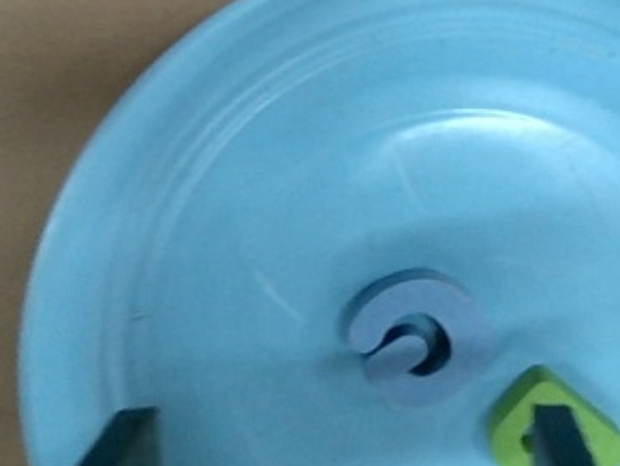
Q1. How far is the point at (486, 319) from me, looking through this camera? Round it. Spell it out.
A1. Eight inches.

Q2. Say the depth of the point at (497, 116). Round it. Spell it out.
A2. Seven inches.

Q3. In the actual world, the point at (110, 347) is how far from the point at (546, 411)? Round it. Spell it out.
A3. Four inches.

